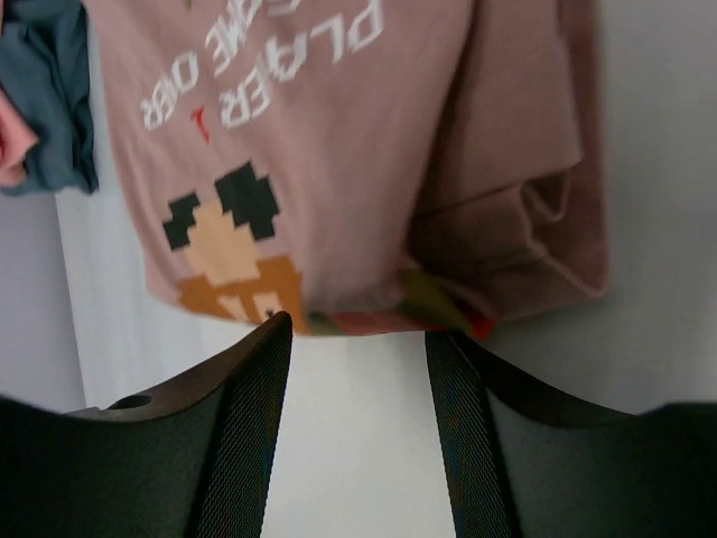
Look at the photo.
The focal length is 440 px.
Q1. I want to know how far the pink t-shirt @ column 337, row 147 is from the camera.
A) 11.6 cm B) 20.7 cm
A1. A

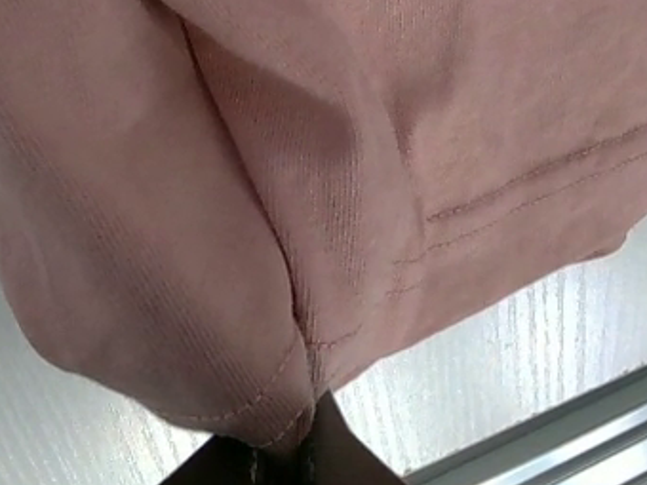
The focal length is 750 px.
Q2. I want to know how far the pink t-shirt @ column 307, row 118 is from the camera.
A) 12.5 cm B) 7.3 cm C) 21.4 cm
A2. A

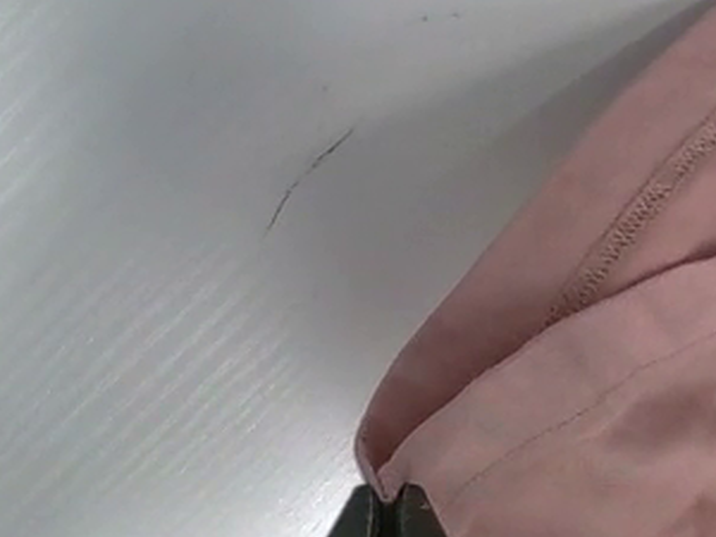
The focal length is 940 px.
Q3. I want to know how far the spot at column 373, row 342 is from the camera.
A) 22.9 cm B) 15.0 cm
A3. A

